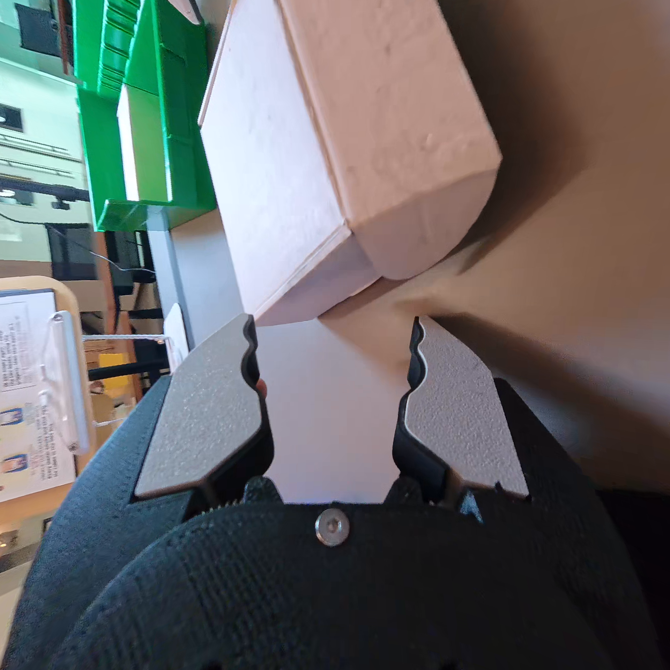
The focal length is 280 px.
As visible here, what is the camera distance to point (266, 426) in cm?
7.3

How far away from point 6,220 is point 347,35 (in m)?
5.552

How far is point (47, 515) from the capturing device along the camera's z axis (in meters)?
4.210

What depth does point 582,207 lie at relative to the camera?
0.095 metres

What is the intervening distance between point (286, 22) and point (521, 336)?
16.2cm

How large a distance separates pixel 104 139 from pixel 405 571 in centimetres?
66.2

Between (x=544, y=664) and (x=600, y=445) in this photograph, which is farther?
(x=600, y=445)

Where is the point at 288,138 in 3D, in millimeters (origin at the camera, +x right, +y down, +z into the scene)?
(-21, -86, 123)

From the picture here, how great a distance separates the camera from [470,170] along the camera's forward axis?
3.46 inches

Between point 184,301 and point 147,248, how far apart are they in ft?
6.626

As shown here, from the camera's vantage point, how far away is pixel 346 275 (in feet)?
0.449

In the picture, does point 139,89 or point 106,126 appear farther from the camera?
point 106,126

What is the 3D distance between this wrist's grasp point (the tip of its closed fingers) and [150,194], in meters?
0.424

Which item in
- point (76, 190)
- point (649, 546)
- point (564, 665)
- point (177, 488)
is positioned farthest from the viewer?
point (76, 190)

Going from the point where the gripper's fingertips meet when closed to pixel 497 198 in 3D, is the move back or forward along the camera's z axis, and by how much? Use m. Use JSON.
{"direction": "back", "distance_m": 0.031}

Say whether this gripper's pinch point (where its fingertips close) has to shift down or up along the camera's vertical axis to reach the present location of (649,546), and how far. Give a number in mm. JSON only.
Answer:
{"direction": "down", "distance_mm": 70}

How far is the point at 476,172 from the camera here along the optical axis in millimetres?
88

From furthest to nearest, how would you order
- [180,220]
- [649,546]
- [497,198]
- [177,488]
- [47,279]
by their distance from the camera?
[47,279]
[180,220]
[497,198]
[649,546]
[177,488]

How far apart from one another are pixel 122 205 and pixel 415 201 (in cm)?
31.2

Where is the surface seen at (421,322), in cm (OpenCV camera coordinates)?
(3.6, -0.5, 11.7)

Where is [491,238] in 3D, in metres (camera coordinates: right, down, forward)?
(0.065, -0.040, 0.117)

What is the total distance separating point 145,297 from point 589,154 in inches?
188.52

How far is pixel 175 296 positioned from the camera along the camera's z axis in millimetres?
532

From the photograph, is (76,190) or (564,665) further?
(76,190)

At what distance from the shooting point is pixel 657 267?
0.275ft

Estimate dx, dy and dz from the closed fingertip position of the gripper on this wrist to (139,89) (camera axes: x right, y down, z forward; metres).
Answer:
(-0.285, -0.350, 0.266)

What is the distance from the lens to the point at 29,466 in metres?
0.388
